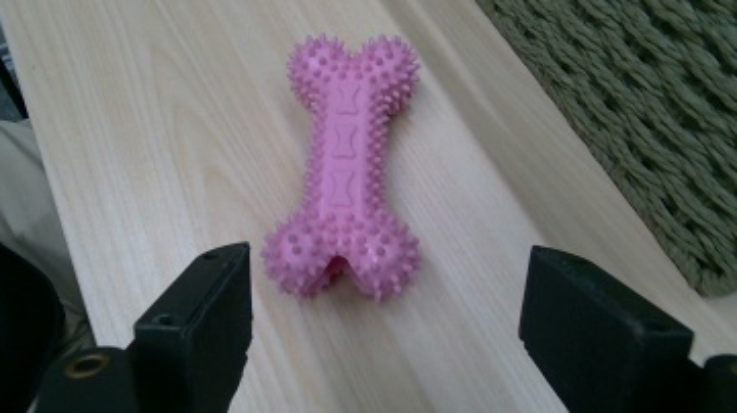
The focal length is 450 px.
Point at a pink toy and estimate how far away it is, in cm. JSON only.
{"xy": [342, 234], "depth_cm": 16.1}
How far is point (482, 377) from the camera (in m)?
0.168
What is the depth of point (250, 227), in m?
0.193
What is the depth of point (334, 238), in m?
0.159
